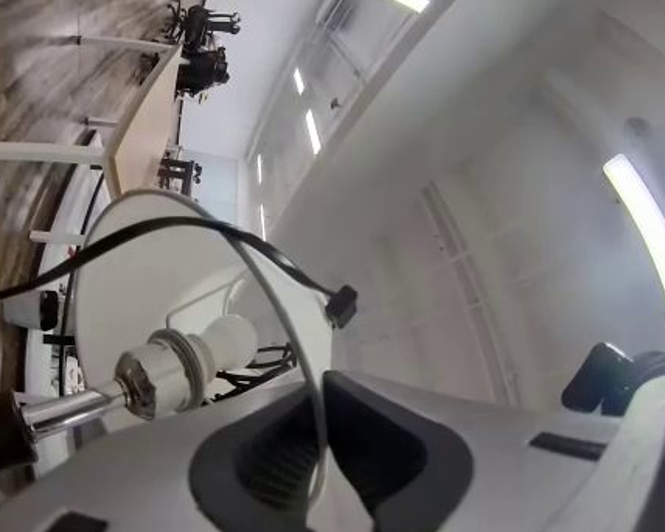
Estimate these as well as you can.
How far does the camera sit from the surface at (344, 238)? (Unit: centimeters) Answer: 341.7
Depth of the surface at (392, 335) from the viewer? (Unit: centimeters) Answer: 321.1
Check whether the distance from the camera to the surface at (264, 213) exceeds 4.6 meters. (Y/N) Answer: Y
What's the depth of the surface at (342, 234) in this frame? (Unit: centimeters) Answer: 329.2
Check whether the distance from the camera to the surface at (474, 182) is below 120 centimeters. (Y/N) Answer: N
